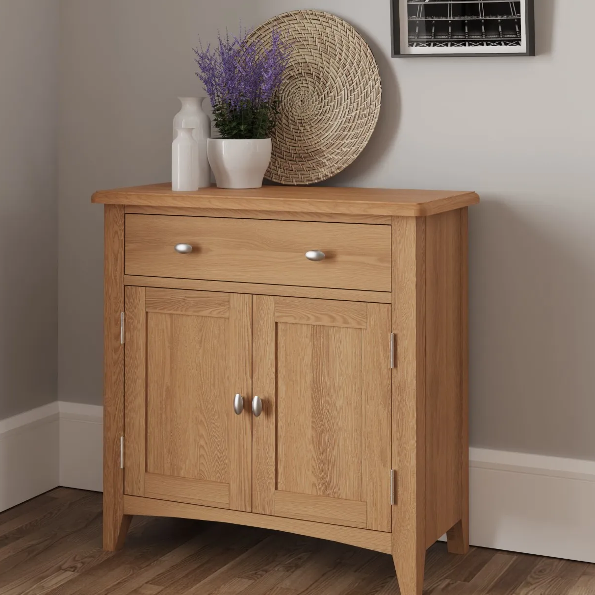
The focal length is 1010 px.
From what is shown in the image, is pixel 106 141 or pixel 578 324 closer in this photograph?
pixel 578 324

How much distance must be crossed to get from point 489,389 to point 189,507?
0.82 metres

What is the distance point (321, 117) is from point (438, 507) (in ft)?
3.41

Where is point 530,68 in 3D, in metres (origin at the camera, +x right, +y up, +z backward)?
(0.57, 0.56, -2.46)

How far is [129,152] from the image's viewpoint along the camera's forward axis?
2.94m

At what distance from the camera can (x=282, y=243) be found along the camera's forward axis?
2.33 meters

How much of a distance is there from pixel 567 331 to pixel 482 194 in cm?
40

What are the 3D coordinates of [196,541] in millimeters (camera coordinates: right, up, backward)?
(-265, -639, -2670)

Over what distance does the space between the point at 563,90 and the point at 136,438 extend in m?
1.36

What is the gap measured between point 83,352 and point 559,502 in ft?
4.75

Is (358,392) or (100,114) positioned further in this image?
(100,114)

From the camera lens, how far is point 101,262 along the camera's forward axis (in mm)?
2999

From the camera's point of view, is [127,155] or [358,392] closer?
[358,392]

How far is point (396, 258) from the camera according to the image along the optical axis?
7.27ft

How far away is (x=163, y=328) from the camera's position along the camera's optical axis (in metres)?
2.49

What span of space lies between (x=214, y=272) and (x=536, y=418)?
89 cm

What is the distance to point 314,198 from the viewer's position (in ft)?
7.47

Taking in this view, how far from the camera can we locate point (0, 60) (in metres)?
2.80

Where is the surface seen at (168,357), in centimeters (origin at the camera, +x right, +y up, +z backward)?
(-32, -15, -250)

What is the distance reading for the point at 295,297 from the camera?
233 cm

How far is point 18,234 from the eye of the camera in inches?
114
